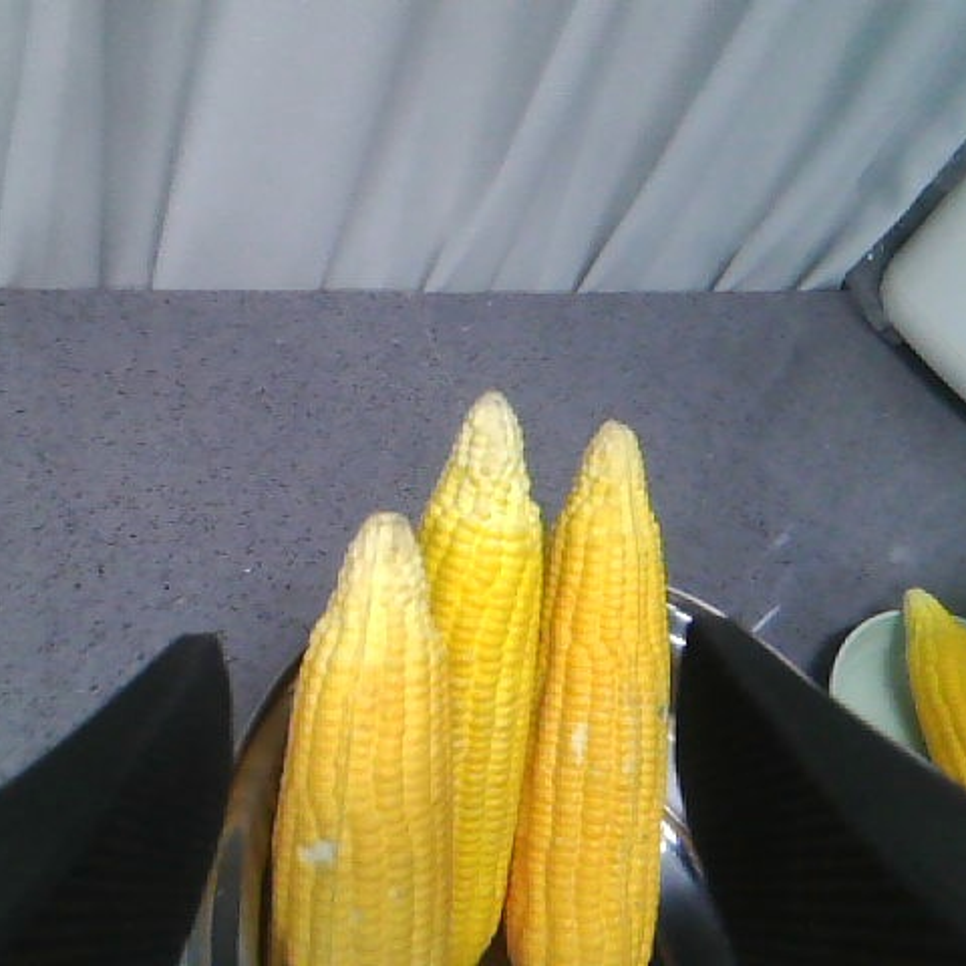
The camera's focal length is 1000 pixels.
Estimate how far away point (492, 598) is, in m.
0.29
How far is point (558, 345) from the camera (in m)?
0.69
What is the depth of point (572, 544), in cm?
32.5
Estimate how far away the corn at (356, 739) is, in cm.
26.8
